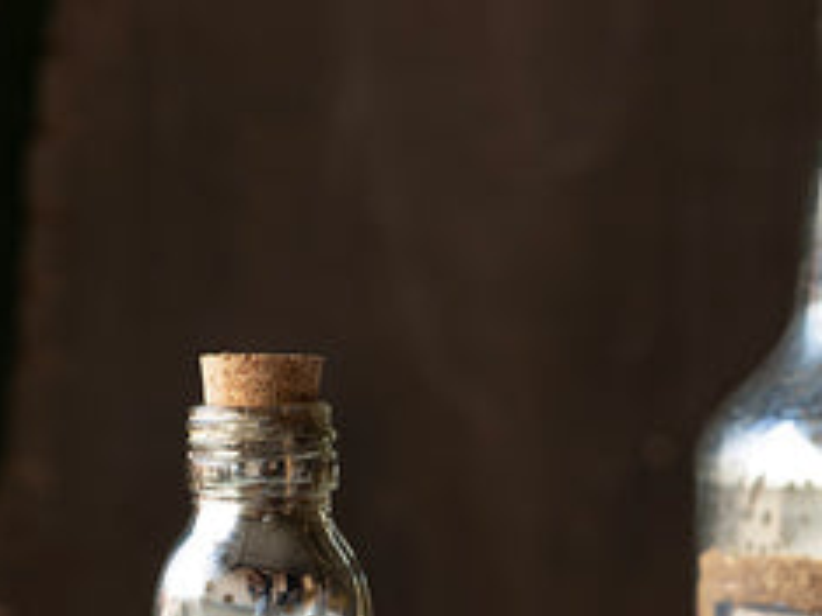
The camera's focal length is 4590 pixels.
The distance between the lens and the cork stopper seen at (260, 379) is 87.5 centimetres.
